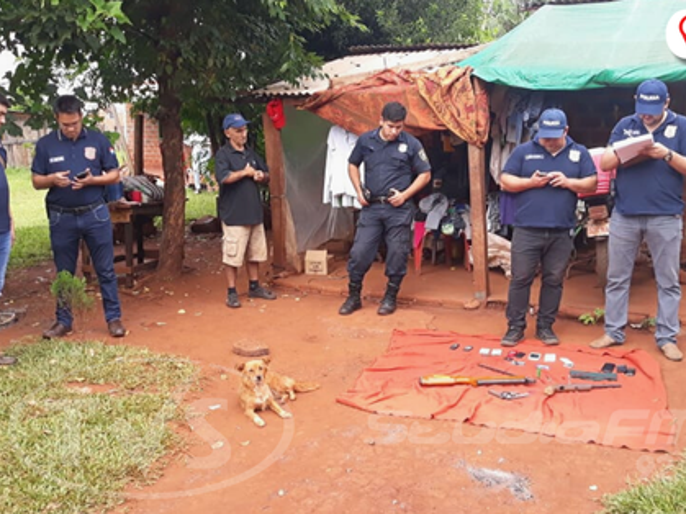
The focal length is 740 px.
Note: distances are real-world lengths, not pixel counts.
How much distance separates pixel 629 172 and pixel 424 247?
3.66m

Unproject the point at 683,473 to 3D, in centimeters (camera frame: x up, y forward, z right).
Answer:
(-103, 345, 162)

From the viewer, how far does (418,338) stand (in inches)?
238

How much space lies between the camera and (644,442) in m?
3.96

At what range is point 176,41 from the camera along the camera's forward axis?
724cm

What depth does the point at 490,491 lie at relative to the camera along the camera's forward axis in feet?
11.7

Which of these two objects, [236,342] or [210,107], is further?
[210,107]

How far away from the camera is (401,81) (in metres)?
7.17

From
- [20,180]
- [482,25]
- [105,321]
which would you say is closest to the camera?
[105,321]

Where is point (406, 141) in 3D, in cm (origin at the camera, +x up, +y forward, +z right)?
(104, 664, 58)

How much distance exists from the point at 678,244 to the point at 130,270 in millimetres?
5488

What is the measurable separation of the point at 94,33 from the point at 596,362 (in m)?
4.67

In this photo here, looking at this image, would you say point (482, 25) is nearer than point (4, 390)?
No

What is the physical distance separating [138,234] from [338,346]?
13.5ft

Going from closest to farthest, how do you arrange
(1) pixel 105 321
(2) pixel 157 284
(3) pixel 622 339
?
(3) pixel 622 339
(1) pixel 105 321
(2) pixel 157 284

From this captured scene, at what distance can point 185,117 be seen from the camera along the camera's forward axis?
10763 mm

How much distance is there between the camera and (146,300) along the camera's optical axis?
7.58m

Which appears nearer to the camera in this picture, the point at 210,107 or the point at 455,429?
the point at 455,429

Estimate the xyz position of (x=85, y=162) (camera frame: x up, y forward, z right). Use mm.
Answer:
(740, 5899, -2016)

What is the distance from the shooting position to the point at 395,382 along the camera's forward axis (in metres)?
5.05

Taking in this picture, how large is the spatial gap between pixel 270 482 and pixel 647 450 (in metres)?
2.00

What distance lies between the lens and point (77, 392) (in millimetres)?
4861

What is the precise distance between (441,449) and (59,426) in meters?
2.15
